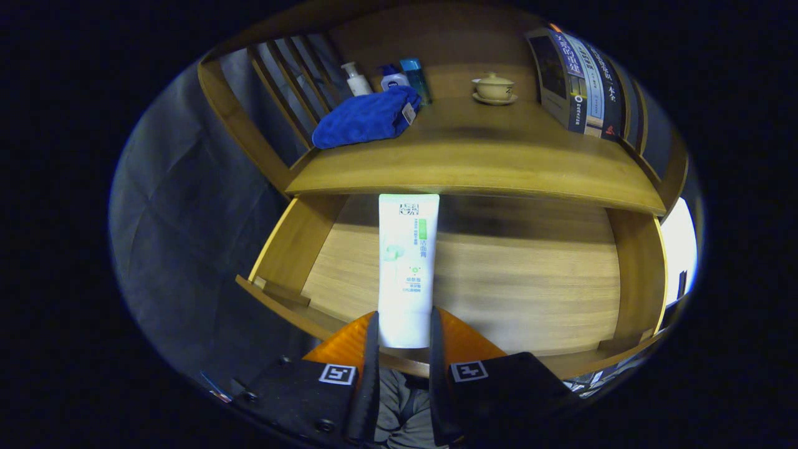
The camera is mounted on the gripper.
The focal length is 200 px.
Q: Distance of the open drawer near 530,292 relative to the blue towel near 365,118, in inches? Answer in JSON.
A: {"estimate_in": 15.1}
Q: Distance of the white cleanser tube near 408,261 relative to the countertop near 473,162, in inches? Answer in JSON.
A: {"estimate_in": 6.3}
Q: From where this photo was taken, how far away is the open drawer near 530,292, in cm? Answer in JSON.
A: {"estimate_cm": 22.6}
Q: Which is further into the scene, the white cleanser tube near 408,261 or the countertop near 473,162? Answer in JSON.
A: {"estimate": "countertop"}
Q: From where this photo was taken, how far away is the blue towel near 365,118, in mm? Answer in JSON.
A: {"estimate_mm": 273}
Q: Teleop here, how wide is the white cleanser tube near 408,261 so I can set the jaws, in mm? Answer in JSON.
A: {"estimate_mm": 36}
